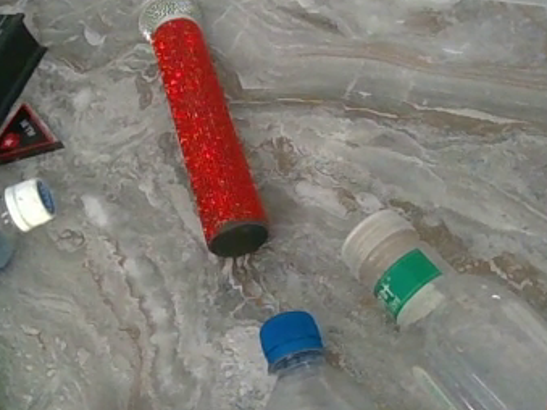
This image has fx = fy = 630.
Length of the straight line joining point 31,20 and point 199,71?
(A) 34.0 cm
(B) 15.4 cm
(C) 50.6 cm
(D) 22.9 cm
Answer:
D
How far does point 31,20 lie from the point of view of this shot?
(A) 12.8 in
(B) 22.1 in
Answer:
B
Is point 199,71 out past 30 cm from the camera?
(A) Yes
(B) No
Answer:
A
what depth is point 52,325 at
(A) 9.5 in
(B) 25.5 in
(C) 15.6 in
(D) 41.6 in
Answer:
C
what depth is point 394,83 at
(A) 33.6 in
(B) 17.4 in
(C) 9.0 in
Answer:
B
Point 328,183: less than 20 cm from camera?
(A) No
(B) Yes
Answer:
A
